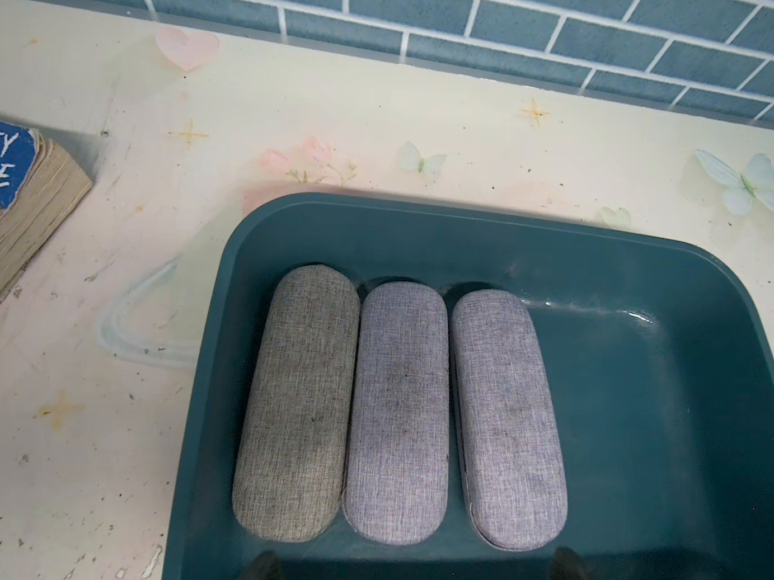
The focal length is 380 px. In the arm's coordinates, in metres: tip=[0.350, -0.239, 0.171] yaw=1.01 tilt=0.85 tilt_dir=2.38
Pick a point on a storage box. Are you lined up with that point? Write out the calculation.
Storage box: pixel (645, 388)
Going straight down, the gripper lands at: (369, 516)
Offset right in the picture ≈ 0.219 m
Offset up in the picture ≈ 0.082 m
Picture right, in the arm's axes = (cos(yaw), sin(yaw)) = (cos(1.01), sin(1.01)) = (0.532, 0.847)
Picture up, in the arm's axes = (-sin(yaw), cos(yaw)) = (-0.847, 0.532)
Move = offset right × picture right + offset up × picture up = 0.219 × (0.532, 0.847) + 0.082 × (-0.847, 0.532) = (0.047, 0.229) m
Goal = tip + move = (0.350, -0.239) + (0.047, 0.229) = (0.397, -0.010) m
Distance to move = √(0.047² + 0.229²) = 0.234 m
Lined up (within 0.02 m)? 0.234 ≥ 0.02, so no
